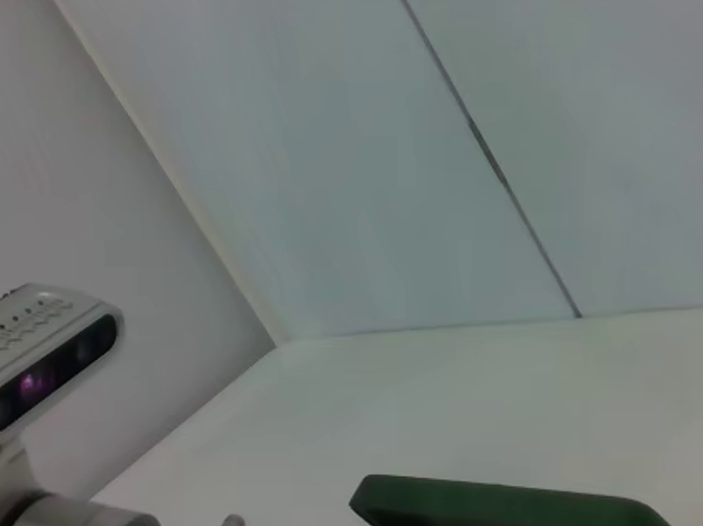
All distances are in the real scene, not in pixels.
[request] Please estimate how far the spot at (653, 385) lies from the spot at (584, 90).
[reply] 6.7 inches
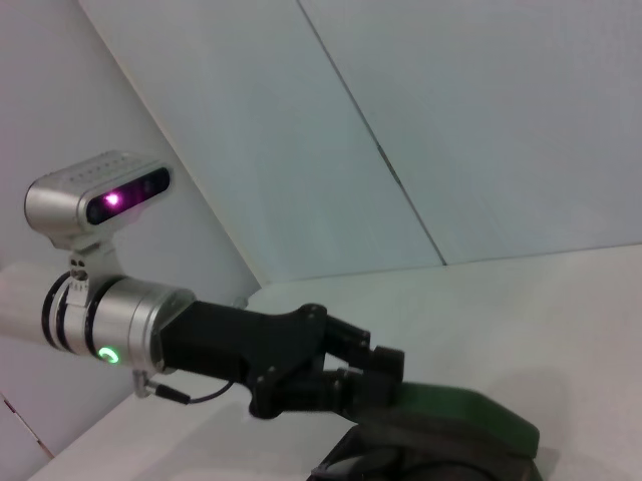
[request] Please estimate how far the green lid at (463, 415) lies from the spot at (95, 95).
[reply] 29.0 inches
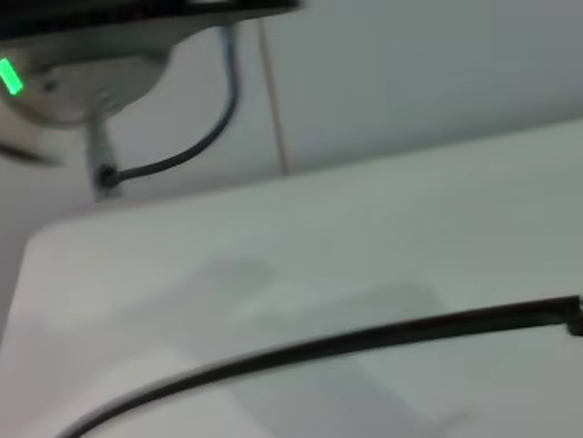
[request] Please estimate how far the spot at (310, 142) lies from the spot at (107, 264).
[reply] 8.1 inches
